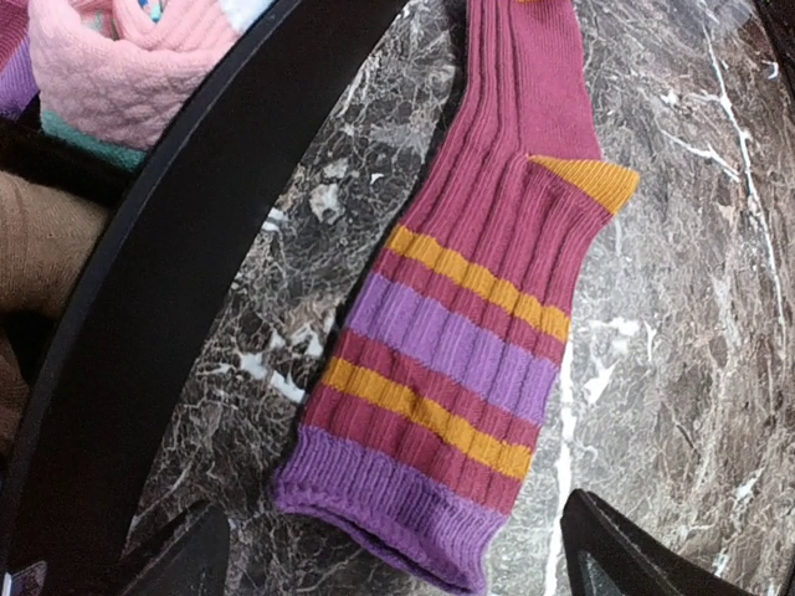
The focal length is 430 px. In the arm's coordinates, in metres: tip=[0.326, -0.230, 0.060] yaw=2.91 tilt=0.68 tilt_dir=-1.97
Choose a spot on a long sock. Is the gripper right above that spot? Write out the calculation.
Long sock: pixel (417, 433)
Going straight down, the gripper lands at: (381, 494)
Gap right in the picture ≈ 0.013 m
Gap up in the picture ≈ 0.020 m
Picture right, in the arm's axes = (cos(yaw), sin(yaw)) = (cos(2.91), sin(2.91)) = (-0.973, 0.230)
Picture up, in the arm's axes = (-sin(yaw), cos(yaw)) = (-0.230, -0.973)
Move = gap right × picture right + gap up × picture up = 0.013 × (-0.973, 0.230) + 0.020 × (-0.230, -0.973) = (-0.017, -0.016) m
Goal = tip + move = (0.326, -0.230) + (-0.017, -0.016) = (0.309, -0.246) m
Distance to move = √((-0.017)² + (-0.016)²) = 0.023 m
Lined up (within 0.02 m)? 0.023 ≥ 0.02, so no
